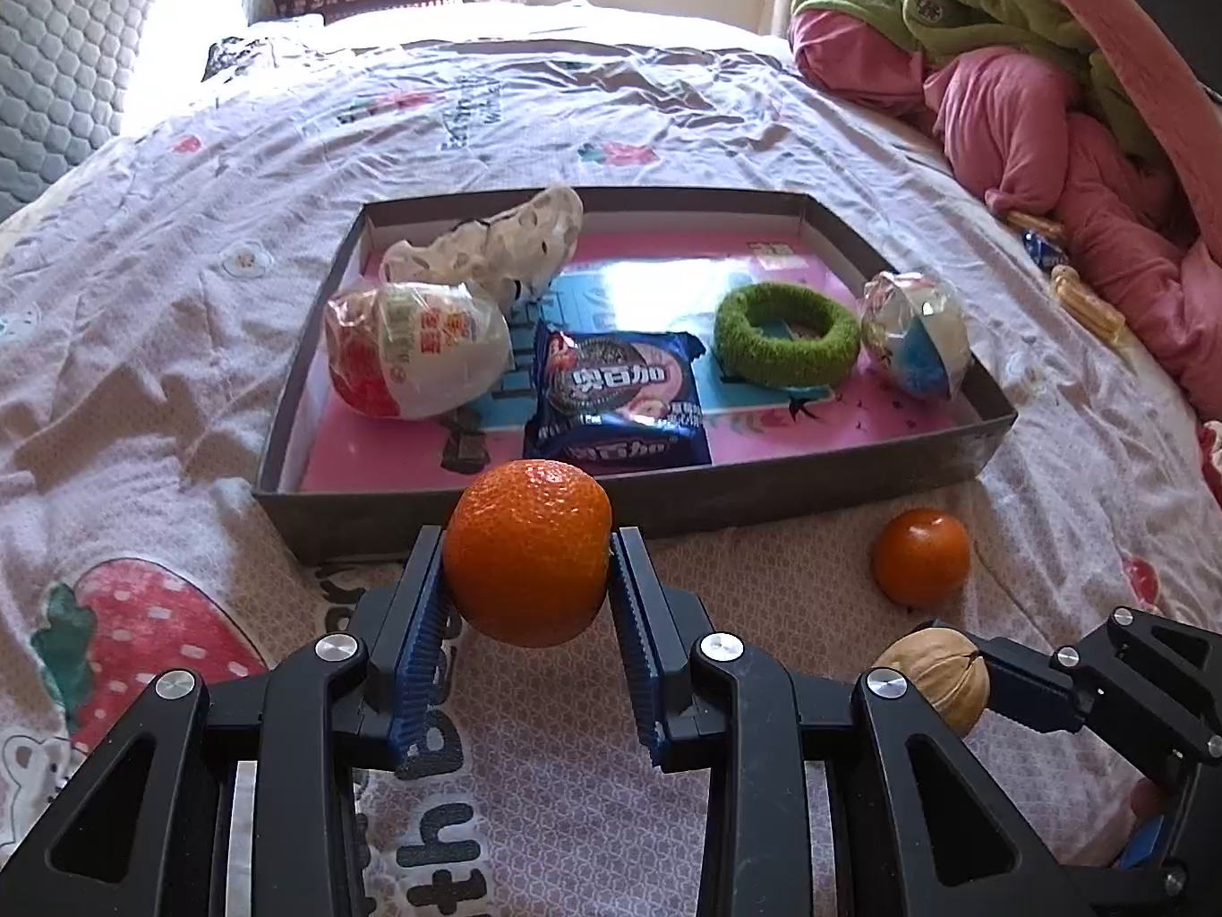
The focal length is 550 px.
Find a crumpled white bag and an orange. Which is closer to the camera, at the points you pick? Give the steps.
Crumpled white bag: at (500, 237), depth ≈ 23.6 cm
Orange: at (526, 552), depth ≈ 10.1 cm
Compare the depths: 10.1 < 23.6
Closer: orange
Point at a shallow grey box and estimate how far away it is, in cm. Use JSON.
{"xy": [723, 502], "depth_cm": 17.5}
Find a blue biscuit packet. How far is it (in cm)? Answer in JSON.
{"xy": [615, 399], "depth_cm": 19.4}
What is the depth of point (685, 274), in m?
0.305
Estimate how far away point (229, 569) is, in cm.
16.5
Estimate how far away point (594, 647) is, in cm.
15.6
